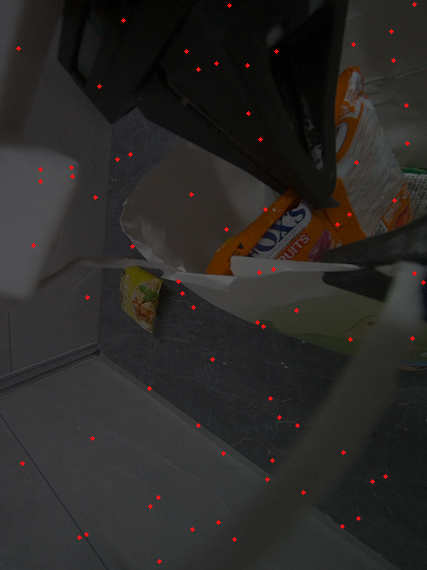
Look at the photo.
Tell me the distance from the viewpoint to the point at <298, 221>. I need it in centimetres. About 10.8 centimetres.
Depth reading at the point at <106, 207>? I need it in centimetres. About 56.6 centimetres.
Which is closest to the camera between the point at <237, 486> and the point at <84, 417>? The point at <237, 486>.
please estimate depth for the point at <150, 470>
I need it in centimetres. About 45.9 centimetres.
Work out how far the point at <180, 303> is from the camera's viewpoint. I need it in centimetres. About 49.2 centimetres.
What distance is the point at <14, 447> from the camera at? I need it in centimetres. About 45.2 centimetres.
